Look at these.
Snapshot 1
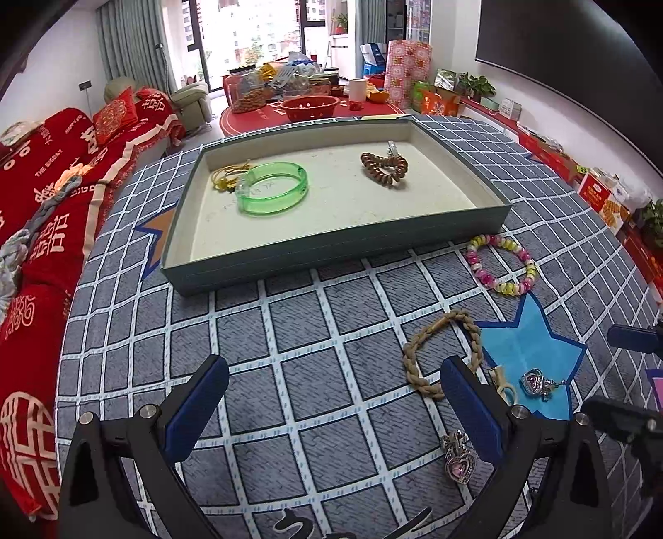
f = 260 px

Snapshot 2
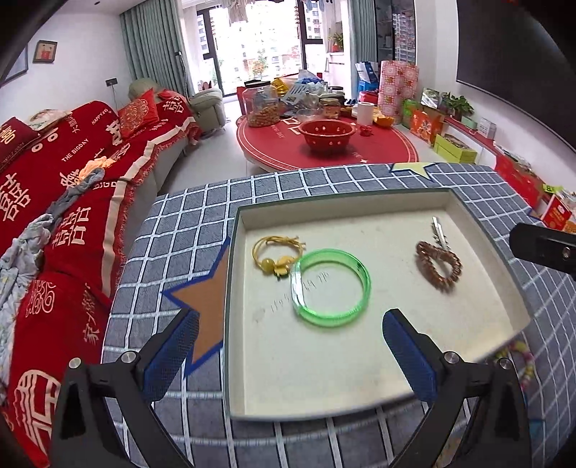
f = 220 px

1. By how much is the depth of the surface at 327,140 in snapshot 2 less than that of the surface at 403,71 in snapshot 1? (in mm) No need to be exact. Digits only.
1144
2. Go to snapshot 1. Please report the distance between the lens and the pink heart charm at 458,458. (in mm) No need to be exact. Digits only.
105
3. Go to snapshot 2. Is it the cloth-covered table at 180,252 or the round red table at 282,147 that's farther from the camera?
round red table
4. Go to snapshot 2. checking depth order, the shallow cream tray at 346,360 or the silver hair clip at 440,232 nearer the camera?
shallow cream tray
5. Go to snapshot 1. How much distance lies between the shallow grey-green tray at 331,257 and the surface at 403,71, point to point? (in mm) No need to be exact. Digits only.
2620
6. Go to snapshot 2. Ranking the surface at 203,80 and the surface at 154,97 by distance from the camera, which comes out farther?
surface at 203,80
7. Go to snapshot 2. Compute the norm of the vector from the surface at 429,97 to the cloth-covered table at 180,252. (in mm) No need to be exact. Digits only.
2790
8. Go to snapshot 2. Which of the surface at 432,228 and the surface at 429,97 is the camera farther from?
surface at 429,97
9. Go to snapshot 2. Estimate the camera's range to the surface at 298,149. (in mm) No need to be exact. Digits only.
688
